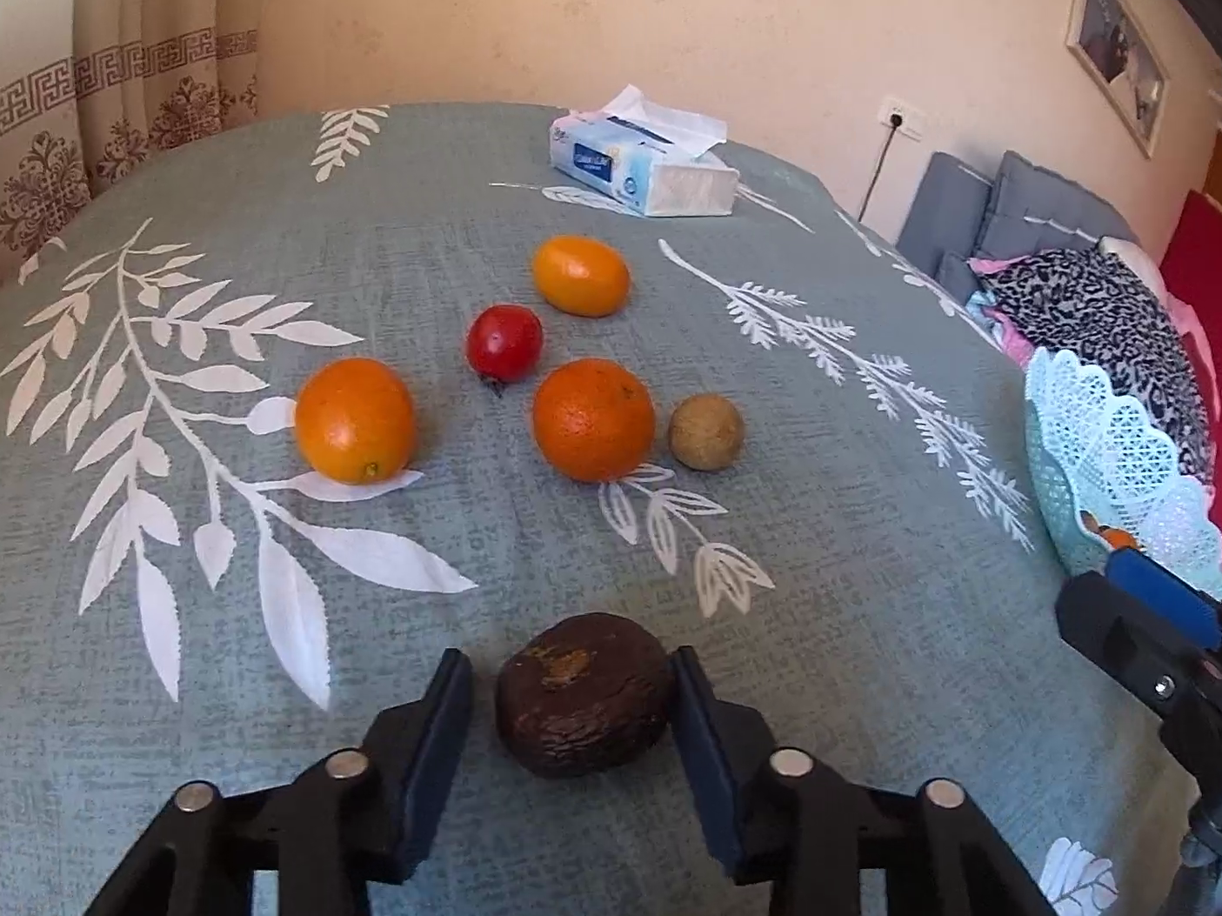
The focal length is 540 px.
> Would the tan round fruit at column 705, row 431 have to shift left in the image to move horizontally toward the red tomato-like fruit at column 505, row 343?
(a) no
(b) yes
(b)
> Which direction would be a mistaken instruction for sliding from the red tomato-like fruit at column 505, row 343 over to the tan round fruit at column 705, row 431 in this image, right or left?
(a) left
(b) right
(a)
